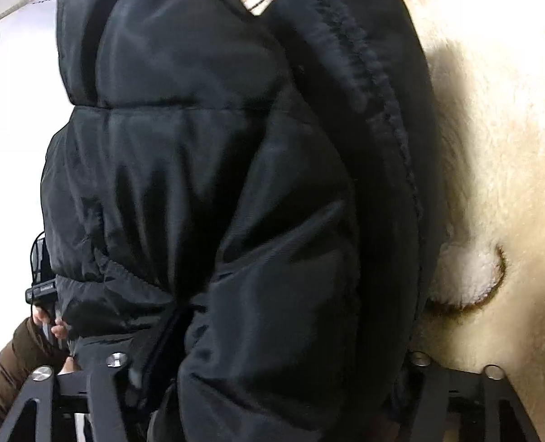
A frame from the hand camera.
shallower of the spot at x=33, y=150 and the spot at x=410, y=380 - the spot at x=410, y=380
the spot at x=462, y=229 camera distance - 8.0 cm
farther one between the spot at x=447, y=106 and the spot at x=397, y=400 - the spot at x=447, y=106
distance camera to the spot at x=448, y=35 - 8.4 cm
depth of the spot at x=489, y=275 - 6.8 cm
